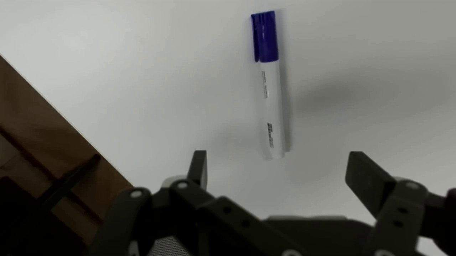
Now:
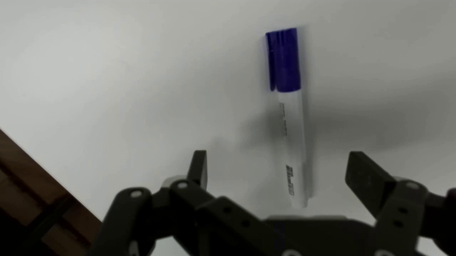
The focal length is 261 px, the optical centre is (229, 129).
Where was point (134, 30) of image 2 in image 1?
[147, 11]
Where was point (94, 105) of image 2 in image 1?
[115, 72]
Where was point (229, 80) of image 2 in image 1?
[222, 53]
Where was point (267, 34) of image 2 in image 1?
[252, 15]
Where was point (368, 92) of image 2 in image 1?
[333, 63]
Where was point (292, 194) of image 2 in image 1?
[272, 146]
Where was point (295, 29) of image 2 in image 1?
[273, 12]
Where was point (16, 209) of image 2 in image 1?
[27, 182]
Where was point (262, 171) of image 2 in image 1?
[249, 129]
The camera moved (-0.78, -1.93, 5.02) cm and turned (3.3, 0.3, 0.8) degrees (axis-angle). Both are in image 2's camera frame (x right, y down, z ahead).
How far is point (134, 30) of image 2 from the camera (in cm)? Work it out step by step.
Same point in image 1: (147, 11)
Lens distortion: small
Corrected for the turn = (147, 11) rotated by (-3.3, -0.3, -0.8) degrees = (146, 30)
Parallax in x = 146 - 134 = 12 px
Pixels from centre = 146 - 229 = -83 px
Depth = (focal length · move right - pixels from centre · move ahead) / parallax = (261 · (-0.78) - (-83) · 5.02) / 12 = (-203.58 - (-416.66)) / 12 = 213.08 / 12 = 17.8 cm
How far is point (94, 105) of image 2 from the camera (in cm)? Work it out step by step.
Same point in image 1: (115, 72)
Lens distortion: small
Corrected for the turn = (115, 72) rotated by (-3.3, -0.3, -0.8) degrees = (114, 89)
Parallax in x = 114 - 94 = 20 px
Pixels from centre = 114 - 229 = -115 px
Depth = (focal length · move right - pixels from centre · move ahead) / parallax = (261 · (-0.78) - (-115) · 5.02) / 20 = (-203.58 - (-577.3)) / 20 = 373.72 / 20 = 18.7 cm
